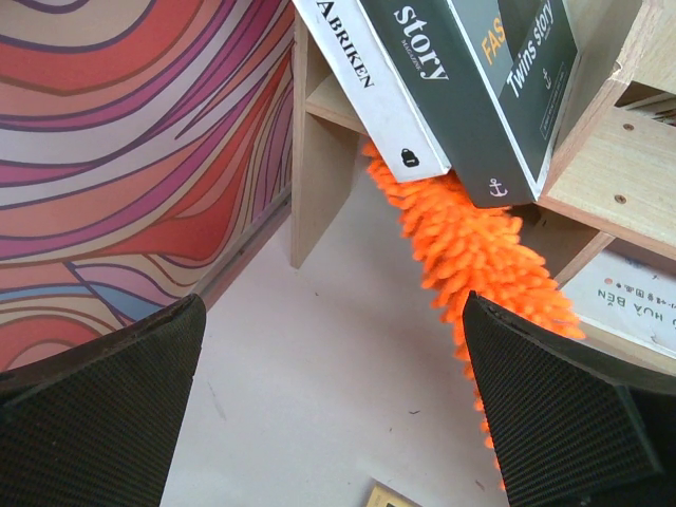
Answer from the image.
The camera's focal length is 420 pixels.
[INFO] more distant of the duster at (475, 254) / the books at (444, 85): duster
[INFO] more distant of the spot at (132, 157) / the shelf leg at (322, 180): shelf leg at (322, 180)
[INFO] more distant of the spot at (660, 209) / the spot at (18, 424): spot at (660, 209)
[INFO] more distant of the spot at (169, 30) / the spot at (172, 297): spot at (172, 297)
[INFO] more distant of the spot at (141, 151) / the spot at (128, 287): spot at (128, 287)
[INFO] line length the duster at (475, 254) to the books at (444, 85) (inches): 4.3
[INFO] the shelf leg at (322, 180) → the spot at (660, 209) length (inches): 11.8
